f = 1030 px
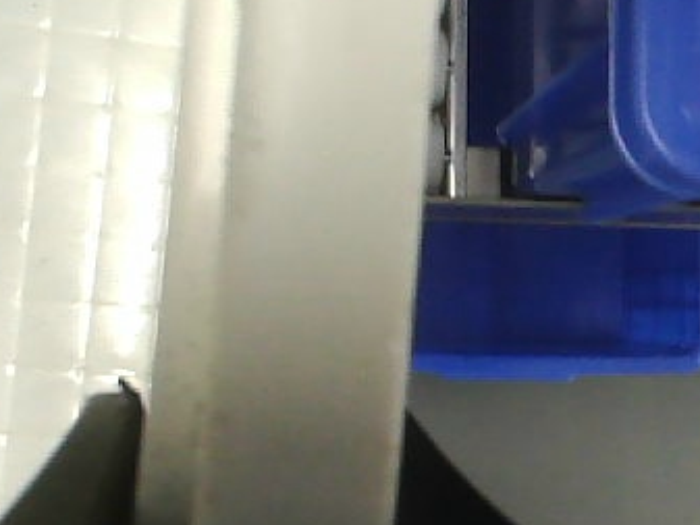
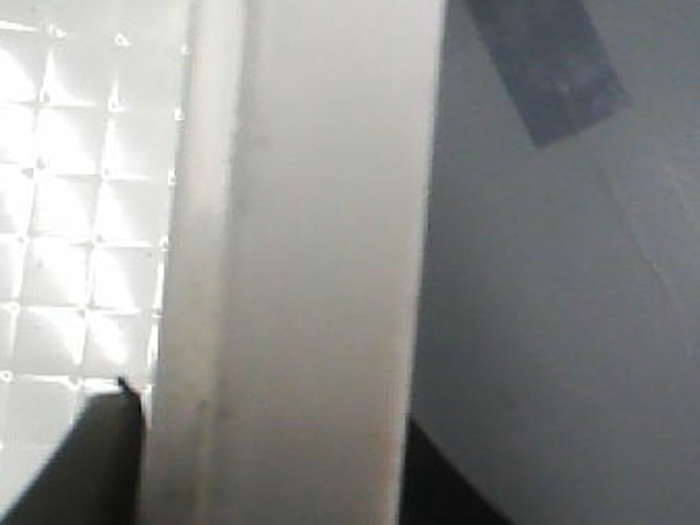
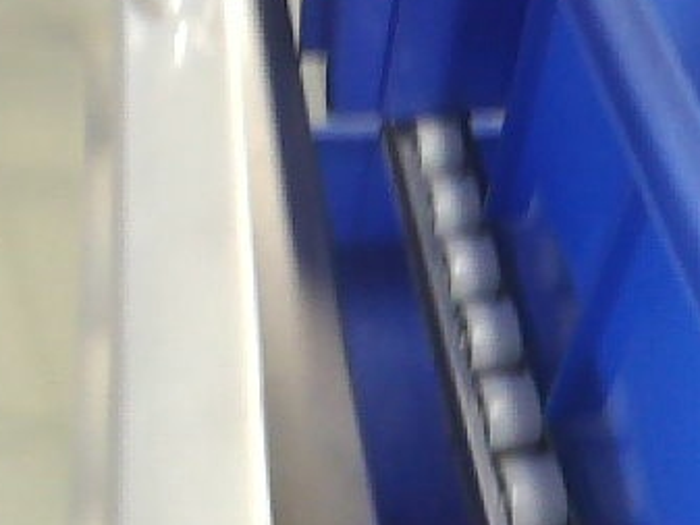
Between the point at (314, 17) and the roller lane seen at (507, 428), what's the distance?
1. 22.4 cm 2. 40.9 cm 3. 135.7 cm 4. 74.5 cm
1.
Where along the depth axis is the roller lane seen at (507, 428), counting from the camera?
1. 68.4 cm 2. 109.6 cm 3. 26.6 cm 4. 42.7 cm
4.
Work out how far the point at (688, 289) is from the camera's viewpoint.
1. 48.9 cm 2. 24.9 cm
2.
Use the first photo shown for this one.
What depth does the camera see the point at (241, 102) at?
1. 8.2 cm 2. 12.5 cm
1.
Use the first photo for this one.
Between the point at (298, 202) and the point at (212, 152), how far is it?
0.8 cm.
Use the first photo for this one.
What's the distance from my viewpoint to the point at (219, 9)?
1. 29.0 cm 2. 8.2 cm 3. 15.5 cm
2.
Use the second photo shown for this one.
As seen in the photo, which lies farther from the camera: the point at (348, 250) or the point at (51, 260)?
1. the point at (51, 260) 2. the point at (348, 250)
1.
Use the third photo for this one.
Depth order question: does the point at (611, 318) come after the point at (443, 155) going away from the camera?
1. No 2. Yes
1.
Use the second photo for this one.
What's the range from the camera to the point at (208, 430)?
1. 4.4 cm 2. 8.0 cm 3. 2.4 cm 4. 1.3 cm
2.
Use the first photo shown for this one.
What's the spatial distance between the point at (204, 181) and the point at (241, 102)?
0.7 cm.
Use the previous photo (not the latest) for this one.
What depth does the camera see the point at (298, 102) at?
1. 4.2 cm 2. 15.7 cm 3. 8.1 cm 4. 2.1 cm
3.
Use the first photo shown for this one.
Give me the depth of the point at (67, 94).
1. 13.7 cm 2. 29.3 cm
2.
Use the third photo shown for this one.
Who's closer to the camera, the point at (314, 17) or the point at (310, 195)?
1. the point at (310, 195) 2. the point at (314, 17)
1.
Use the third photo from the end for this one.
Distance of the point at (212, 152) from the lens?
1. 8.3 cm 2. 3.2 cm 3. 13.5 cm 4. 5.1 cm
1.
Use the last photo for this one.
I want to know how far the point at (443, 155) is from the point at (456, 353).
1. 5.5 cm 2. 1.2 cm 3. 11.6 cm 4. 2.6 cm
3.
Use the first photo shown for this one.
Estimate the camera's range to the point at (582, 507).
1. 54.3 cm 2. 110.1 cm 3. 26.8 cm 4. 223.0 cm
2.
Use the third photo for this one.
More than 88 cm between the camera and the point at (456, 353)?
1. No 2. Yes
1.
